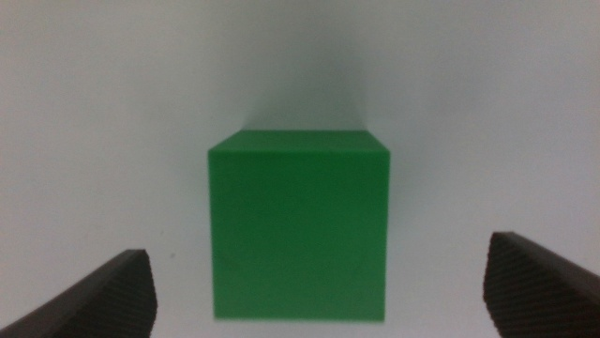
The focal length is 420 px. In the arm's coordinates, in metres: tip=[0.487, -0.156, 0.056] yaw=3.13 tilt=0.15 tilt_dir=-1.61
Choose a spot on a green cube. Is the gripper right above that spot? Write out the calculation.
Green cube: at (298, 181)
Where the gripper would land: (313, 277)
Error right in the image ≈ -0.003 m
Error up in the image ≈ 0.028 m
Image right, in the arm's axes = (cos(yaw), sin(yaw)) = (cos(3.13), sin(3.13)) = (-1.000, 0.012)
Image up, in the arm's axes = (-sin(yaw), cos(yaw)) = (-0.012, -1.000)
Move = error right × image right + error up × image up = -0.003 × (-1.000, 0.012) + 0.028 × (-0.012, -1.000) = (0.003, -0.028) m
Target = tip + move = (0.487, -0.156) + (0.003, -0.028) = (0.490, -0.184) m
Distance to move = √(0.003² + (-0.028)²) = 0.028 m
Lined up (within 0.02 m)? 0.028 ≥ 0.02, so no
